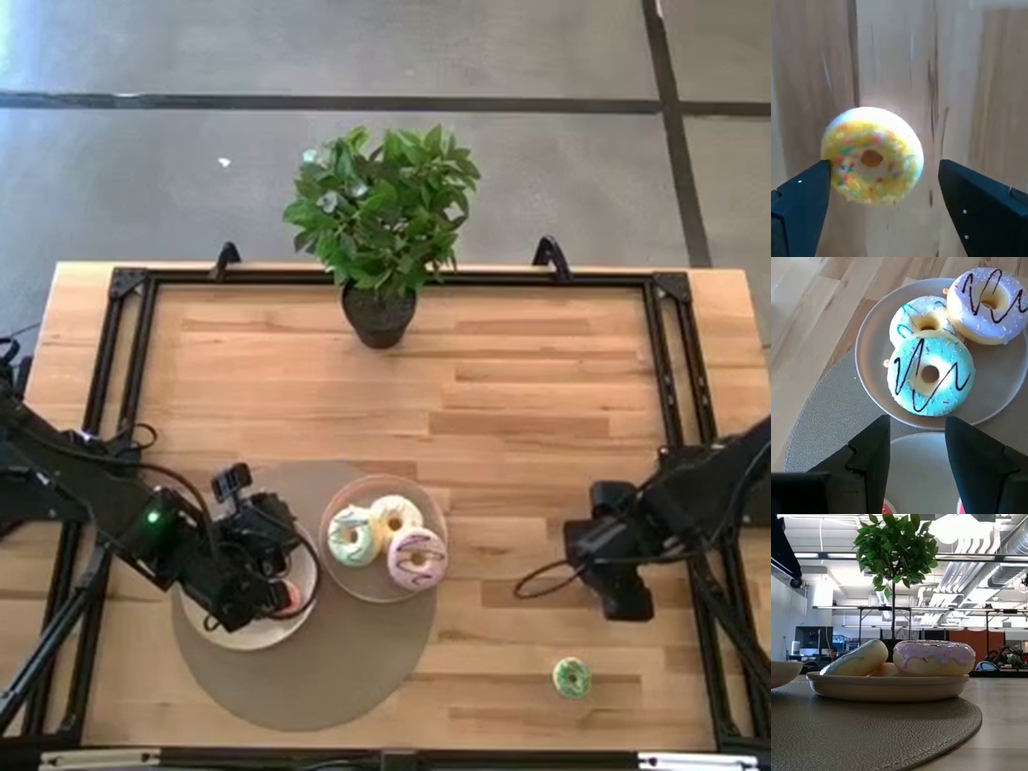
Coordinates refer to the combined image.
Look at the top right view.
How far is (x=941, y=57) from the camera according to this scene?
0.378 feet

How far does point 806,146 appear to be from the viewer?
0.127 metres

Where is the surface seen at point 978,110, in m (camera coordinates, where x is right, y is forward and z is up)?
(0.039, 0.123, 0.009)

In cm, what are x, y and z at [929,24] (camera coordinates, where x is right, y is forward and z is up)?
(1.4, 11.1, 4.8)

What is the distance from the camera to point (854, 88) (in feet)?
0.389

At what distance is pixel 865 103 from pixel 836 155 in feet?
0.103

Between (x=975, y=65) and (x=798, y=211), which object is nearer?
(x=798, y=211)

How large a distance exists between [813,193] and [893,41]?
0.256ft

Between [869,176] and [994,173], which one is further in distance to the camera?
[994,173]

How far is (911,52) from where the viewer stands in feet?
0.374

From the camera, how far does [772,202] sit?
6.1 centimetres

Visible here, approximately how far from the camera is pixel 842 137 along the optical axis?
0.106 m

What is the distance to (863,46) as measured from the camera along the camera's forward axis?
0.112m

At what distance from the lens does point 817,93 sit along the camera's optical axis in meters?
0.118

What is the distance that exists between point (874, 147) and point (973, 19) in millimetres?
74

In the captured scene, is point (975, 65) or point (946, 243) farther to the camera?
point (946, 243)

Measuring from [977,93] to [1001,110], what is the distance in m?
0.015
